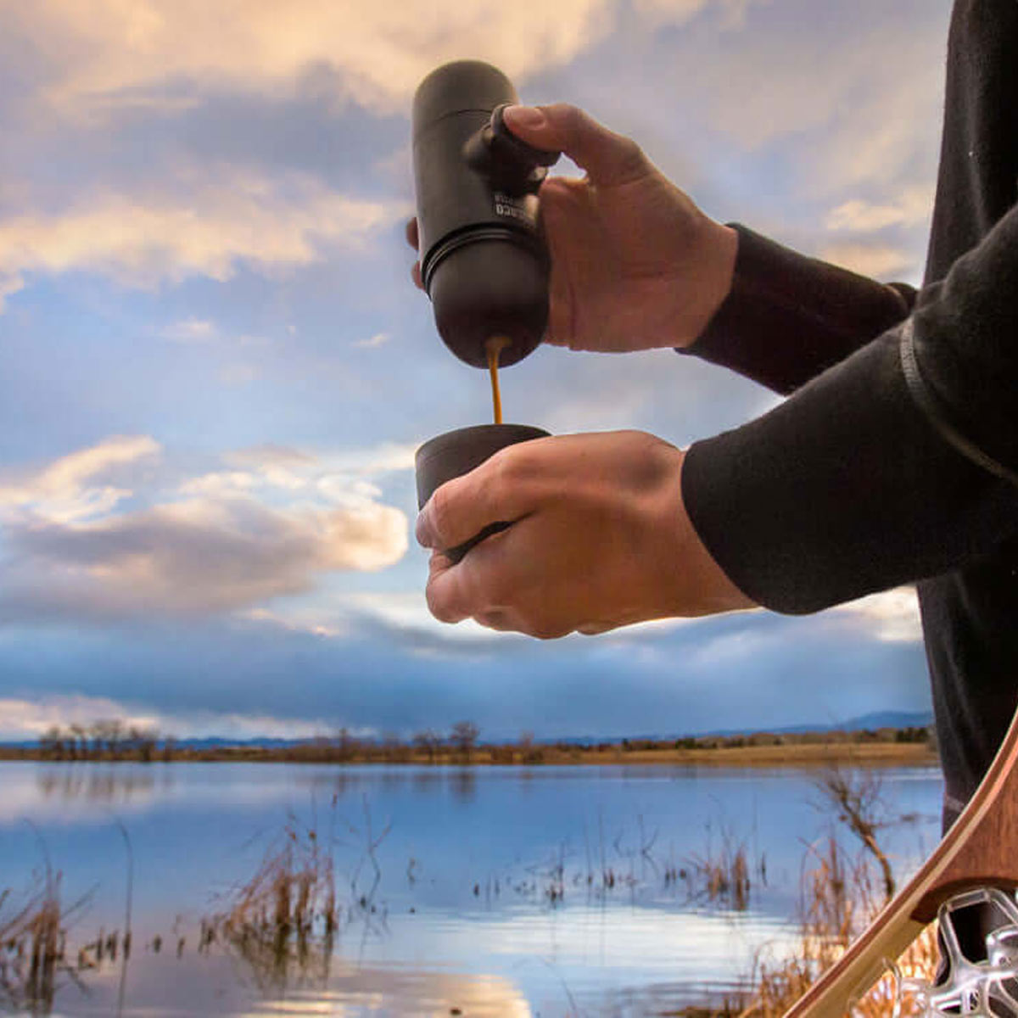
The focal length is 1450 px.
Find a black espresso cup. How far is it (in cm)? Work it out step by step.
Location: (463, 461)
Opposite edges: (444, 553), (494, 424)
Size in the image = sqrt((494 - 444)**2 + (553 - 424)**2) = 138 px
Real size ~ 6.5 cm
Depth = focal length * real size / size in the image = 1450 * 6.5 / 138 = 68.3 cm
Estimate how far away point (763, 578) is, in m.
0.581
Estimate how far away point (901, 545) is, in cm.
56.1
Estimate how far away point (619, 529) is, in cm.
60.4
